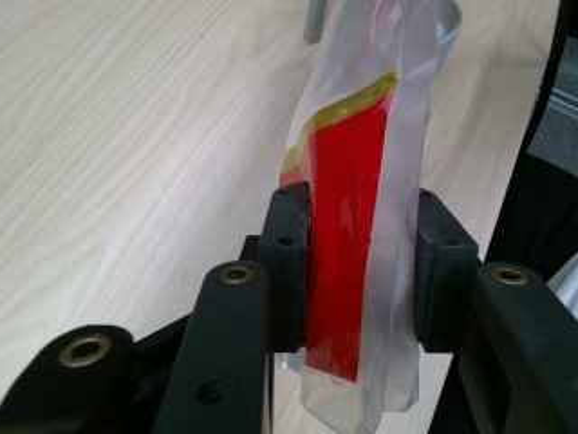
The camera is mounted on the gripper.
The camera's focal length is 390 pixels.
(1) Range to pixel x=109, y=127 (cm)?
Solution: approx. 31 centimetres
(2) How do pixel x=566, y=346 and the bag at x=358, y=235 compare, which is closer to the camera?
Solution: pixel x=566, y=346
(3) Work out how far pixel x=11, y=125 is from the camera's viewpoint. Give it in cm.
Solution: approx. 31 centimetres
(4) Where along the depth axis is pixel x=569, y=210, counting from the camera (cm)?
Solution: approx. 37 centimetres
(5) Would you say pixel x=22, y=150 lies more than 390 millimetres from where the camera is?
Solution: no
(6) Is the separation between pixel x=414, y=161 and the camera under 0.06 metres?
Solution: no
